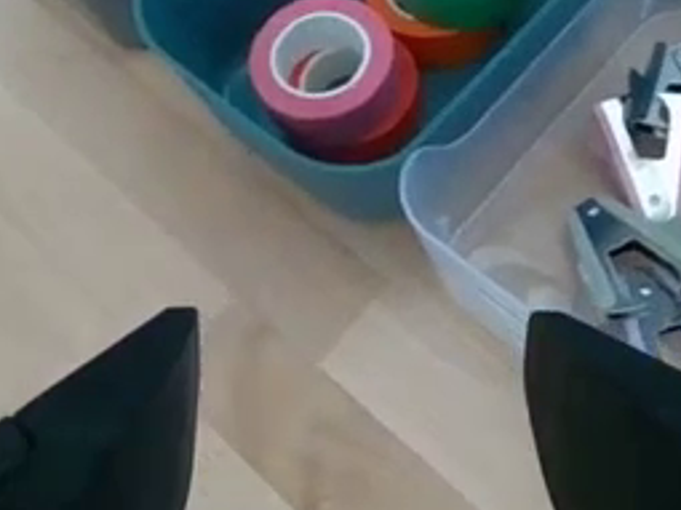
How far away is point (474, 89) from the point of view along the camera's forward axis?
313 mm

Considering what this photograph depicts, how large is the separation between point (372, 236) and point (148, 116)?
0.428 ft

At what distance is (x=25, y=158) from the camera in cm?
42.2

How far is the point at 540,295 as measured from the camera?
1.187ft

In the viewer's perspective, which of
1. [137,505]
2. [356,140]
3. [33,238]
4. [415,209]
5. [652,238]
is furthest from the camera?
[33,238]

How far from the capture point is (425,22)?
15.22 inches

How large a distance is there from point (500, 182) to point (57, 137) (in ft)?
0.712

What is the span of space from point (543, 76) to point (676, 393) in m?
0.289

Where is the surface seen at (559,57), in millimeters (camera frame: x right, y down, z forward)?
(89, -81, 358)

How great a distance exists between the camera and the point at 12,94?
1.438ft

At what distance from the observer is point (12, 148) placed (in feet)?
1.395

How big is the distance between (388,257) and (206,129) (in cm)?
11.1

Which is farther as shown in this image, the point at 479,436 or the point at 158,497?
the point at 479,436

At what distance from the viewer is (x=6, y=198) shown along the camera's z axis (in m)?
0.415

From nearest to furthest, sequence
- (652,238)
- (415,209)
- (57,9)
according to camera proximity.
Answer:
1. (415,209)
2. (652,238)
3. (57,9)

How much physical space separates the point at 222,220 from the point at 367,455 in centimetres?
12.3

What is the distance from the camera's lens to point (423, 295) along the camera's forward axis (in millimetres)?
369

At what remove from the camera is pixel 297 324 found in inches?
14.63

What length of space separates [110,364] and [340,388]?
278mm

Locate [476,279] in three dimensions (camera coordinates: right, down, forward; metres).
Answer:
(0.045, 0.008, 0.294)

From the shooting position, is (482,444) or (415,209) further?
(482,444)

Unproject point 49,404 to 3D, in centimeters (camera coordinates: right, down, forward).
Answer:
(-2.6, 1.3, 7.6)
